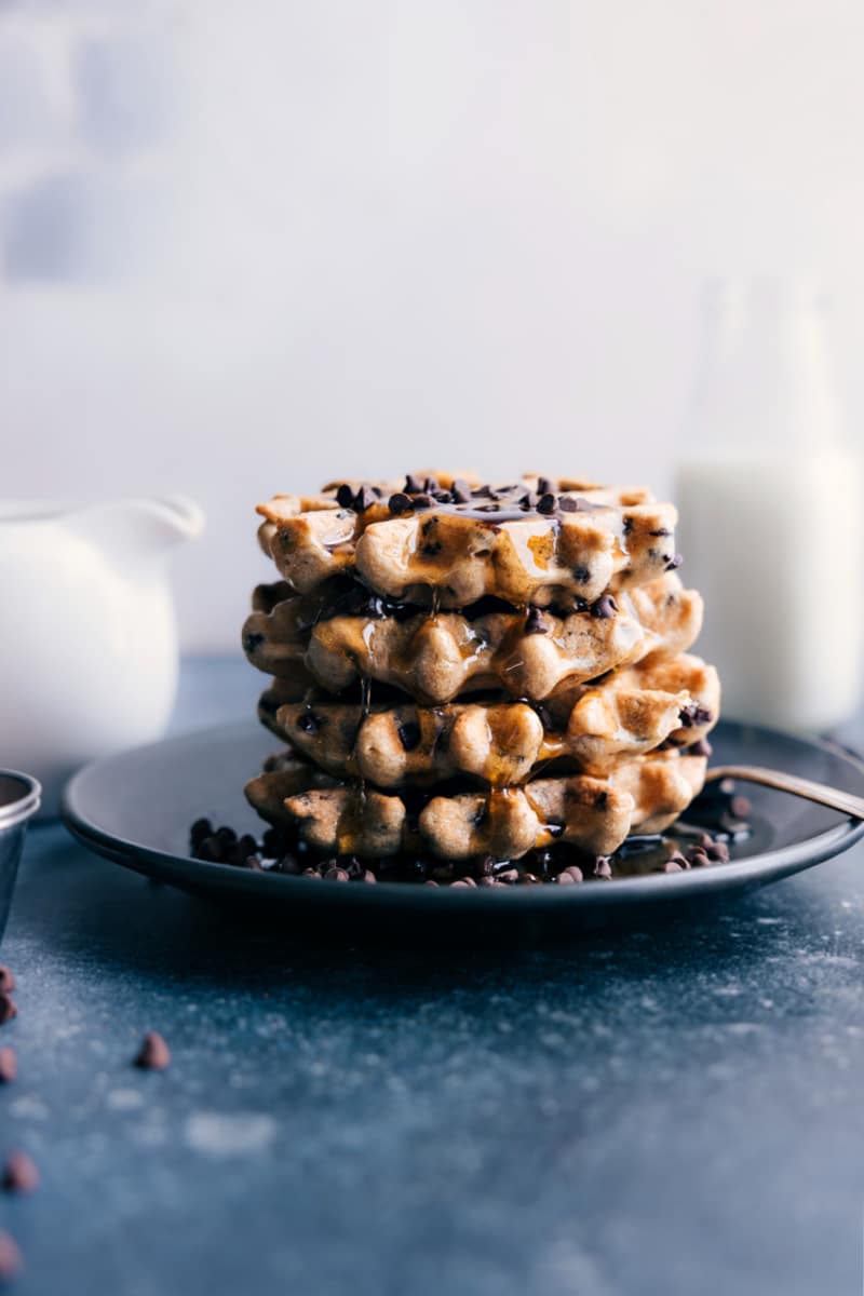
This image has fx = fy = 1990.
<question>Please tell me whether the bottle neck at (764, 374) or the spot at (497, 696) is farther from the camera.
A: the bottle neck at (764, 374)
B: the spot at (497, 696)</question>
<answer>A: the bottle neck at (764, 374)</answer>
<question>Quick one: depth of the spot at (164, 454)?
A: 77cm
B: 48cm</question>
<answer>A: 77cm</answer>
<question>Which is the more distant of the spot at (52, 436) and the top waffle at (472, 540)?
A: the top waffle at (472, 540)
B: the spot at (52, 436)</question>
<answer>B: the spot at (52, 436)</answer>
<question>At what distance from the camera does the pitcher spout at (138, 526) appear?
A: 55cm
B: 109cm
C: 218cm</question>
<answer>A: 55cm</answer>
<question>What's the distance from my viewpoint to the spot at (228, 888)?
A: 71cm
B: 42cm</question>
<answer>B: 42cm</answer>
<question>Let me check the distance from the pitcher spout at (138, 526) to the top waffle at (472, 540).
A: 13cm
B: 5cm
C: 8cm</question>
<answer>A: 13cm</answer>
